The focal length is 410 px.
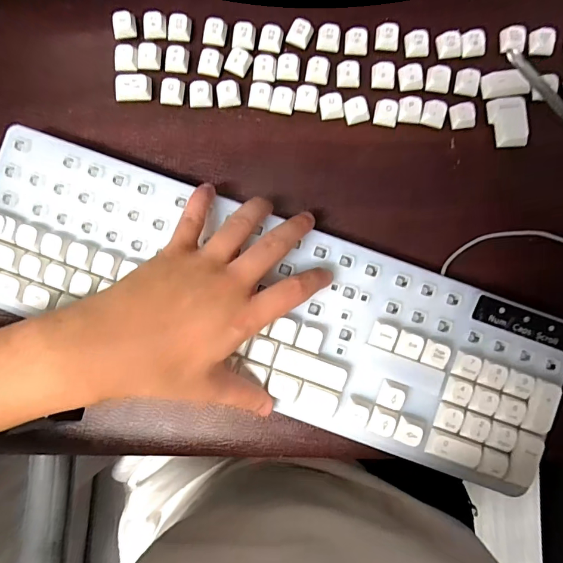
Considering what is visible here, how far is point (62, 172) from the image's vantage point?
0.295 m

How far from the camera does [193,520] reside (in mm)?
325

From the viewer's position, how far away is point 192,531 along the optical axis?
309 millimetres

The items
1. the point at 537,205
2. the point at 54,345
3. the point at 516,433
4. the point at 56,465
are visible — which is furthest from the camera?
the point at 56,465

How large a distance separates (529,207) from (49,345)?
1.083 ft

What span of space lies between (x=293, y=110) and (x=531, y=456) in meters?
0.298

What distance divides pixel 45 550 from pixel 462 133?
528 mm

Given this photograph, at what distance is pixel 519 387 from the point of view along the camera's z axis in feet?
0.907

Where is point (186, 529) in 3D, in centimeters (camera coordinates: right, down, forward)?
(-7.3, 19.1, 31.5)

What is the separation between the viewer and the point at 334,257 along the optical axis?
290mm

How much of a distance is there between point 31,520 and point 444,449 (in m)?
0.390

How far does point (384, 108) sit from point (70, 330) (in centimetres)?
26.4

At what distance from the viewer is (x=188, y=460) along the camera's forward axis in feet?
1.432

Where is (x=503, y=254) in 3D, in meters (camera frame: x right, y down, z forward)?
(0.170, -0.020, 0.314)

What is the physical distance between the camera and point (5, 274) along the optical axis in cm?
28.9

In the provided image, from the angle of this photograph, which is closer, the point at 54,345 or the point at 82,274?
the point at 54,345

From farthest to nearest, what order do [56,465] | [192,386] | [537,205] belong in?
[56,465] → [537,205] → [192,386]

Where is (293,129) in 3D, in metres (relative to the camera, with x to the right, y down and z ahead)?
(0.009, -0.120, 0.321)

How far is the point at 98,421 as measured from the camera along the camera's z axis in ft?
0.962

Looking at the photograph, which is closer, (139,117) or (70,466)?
(139,117)

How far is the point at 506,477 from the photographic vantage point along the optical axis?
0.903 ft

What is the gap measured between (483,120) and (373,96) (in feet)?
0.286
